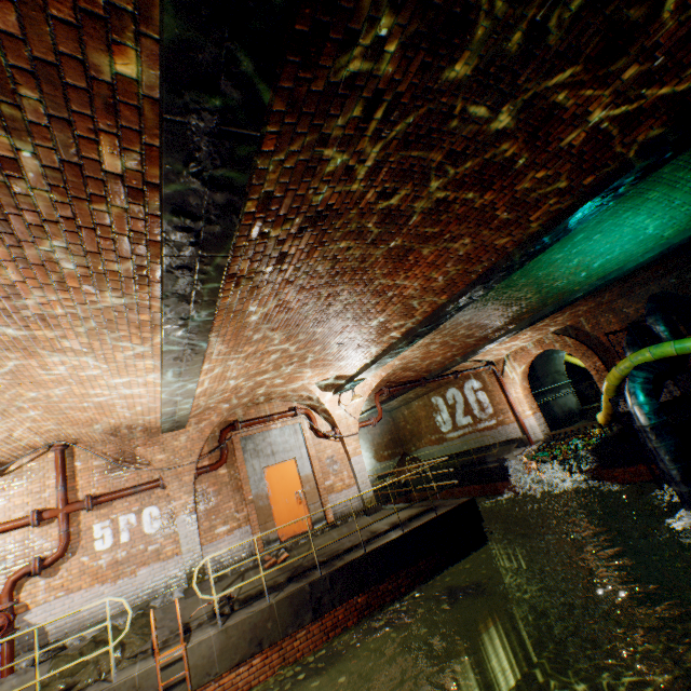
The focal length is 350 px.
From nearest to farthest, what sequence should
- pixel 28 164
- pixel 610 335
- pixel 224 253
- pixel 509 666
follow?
pixel 28 164 < pixel 224 253 < pixel 509 666 < pixel 610 335

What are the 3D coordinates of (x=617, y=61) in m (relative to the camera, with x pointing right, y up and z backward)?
(2.46, 2.58, -3.13)

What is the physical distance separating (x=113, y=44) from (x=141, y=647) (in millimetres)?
9588

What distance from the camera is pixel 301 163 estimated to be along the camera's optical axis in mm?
2881

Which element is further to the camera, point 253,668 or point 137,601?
point 137,601

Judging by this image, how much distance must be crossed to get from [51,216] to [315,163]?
83.2 inches

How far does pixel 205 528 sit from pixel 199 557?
0.68m

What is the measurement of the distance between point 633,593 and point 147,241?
16.3 metres

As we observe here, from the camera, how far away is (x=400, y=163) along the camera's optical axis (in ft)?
11.5

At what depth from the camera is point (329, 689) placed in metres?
7.17

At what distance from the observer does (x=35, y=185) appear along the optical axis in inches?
95.0

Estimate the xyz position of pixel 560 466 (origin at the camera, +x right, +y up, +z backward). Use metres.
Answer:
(8.16, -4.60, -13.09)

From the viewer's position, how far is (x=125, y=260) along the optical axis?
3191 millimetres

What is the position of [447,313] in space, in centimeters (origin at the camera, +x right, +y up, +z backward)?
(209, 65, -709)

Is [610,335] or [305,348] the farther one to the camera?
[610,335]

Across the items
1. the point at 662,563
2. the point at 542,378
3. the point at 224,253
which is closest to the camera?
the point at 224,253

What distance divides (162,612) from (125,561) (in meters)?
1.48

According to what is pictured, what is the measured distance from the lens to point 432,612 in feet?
28.6

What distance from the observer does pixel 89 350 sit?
467 centimetres

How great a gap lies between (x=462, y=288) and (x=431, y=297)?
58cm

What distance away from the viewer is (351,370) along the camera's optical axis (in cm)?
983

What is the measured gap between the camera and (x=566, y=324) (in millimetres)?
14195

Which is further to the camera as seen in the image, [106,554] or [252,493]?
[252,493]
